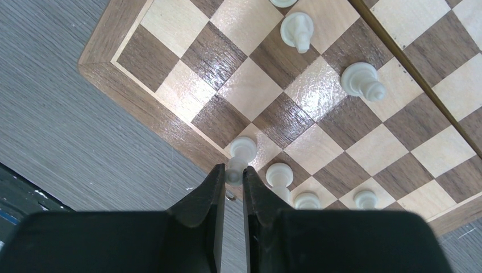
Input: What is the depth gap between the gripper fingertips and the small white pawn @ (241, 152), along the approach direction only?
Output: ~0.018 meters
